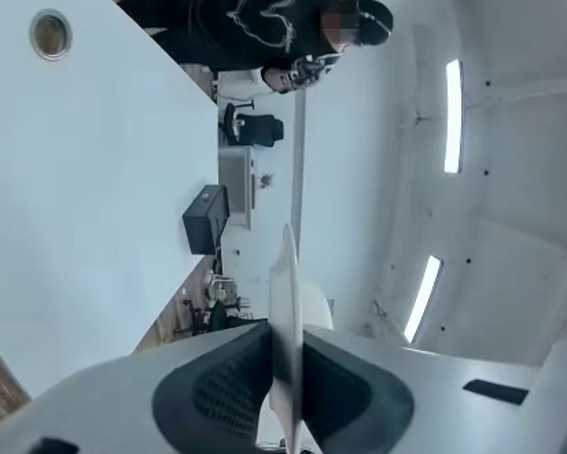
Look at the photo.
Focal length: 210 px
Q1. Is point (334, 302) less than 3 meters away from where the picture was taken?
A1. no

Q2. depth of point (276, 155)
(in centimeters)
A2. about 308.2 centimeters

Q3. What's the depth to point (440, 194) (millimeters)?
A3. about 2433 millimeters

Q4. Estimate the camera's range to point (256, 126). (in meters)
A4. about 2.799 meters

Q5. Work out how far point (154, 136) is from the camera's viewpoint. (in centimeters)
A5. about 37.8 centimeters

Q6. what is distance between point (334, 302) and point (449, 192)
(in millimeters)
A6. about 2683 millimeters

